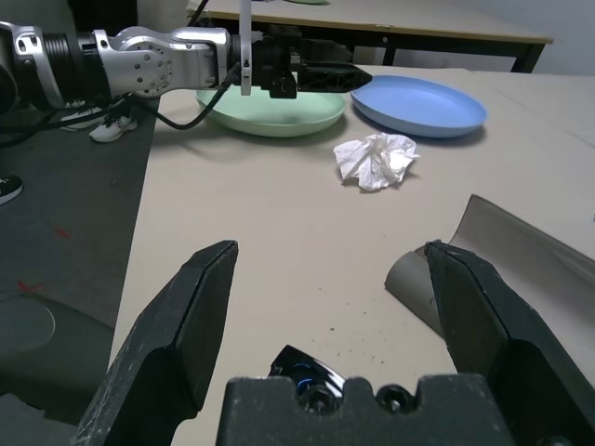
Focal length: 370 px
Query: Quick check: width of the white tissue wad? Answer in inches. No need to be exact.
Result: 2in
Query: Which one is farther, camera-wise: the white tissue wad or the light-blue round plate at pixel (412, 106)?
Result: The light-blue round plate is more distant.
